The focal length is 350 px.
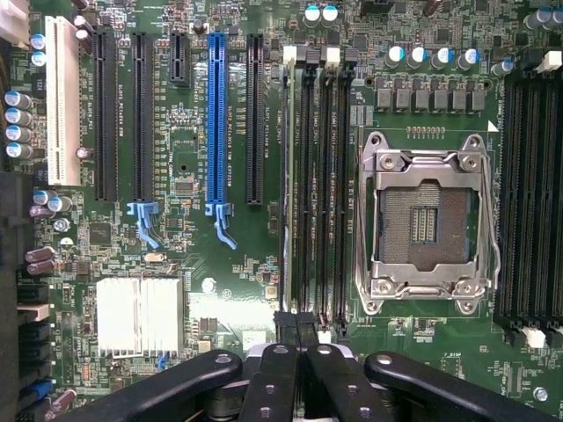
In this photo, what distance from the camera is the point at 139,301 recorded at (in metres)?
0.187

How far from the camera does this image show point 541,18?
0.610 feet

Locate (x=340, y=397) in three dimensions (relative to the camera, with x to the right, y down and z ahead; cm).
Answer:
(1.4, 4.2, 7.9)

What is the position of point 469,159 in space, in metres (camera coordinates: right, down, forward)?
(0.103, -0.030, 0.189)

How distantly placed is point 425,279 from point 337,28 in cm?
14.7

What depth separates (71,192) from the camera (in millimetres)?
192

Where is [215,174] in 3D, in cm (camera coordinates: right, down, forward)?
(-3.5, -2.2, 18.6)

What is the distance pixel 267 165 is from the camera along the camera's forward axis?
0.193m

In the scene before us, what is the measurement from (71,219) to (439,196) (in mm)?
206

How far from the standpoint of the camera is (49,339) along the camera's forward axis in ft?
0.644

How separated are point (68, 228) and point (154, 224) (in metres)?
0.049

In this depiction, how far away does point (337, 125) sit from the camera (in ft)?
0.627

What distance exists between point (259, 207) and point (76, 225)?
0.340 feet

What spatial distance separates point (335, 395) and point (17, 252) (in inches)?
7.15

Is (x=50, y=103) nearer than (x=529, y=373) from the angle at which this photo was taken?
Yes

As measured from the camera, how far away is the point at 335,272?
196 mm

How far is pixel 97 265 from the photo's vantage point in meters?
0.195

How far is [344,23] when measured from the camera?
0.622 ft

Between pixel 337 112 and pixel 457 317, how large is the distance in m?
0.136
